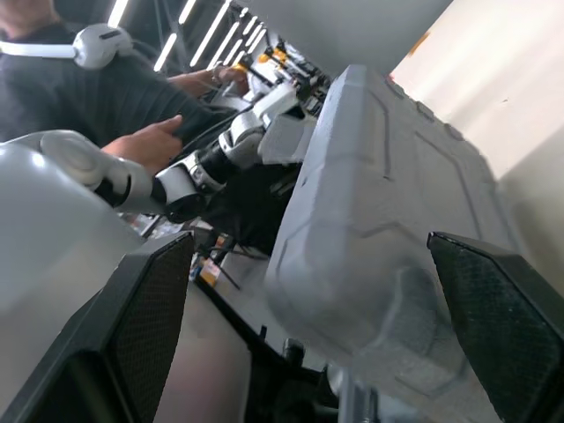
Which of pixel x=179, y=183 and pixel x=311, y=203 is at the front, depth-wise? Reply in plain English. I'd say pixel x=311, y=203.
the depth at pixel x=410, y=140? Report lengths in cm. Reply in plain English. It's about 17cm away.
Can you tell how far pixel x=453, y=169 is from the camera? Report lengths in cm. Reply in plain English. Its depth is about 19cm.
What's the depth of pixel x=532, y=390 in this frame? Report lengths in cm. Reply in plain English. 6cm from the camera.
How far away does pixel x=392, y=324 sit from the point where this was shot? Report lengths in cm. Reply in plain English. Roughly 9cm.
